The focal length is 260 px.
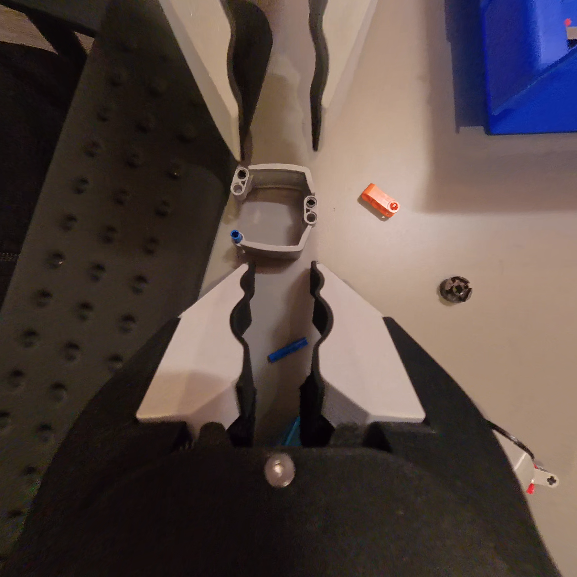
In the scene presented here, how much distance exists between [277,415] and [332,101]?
0.539 feet

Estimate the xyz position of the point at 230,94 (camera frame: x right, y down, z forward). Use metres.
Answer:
(-0.024, -0.081, 0.108)

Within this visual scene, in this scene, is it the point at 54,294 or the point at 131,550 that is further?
the point at 54,294

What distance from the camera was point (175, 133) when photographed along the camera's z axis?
144mm

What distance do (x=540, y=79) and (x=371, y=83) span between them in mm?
88

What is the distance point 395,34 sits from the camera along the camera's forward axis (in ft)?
0.559

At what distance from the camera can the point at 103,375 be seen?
133mm

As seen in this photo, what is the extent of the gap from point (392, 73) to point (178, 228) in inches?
6.57

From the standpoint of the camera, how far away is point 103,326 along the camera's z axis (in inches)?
5.33

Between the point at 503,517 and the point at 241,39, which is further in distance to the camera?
the point at 241,39

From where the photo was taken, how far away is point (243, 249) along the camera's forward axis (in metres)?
0.149

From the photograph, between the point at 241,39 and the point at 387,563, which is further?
the point at 241,39

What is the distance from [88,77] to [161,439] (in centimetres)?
19.6

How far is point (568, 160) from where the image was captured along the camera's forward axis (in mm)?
166

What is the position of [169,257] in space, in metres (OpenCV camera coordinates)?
(-0.065, -0.017, 0.140)

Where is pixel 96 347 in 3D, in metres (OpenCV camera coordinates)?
(-0.101, 0.031, 0.134)

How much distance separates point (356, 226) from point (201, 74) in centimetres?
10.8

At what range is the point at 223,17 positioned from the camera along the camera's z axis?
0.092m

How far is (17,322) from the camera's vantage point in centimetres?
13.5

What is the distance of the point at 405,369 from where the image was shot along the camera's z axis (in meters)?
0.075

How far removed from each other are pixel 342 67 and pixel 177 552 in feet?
0.501
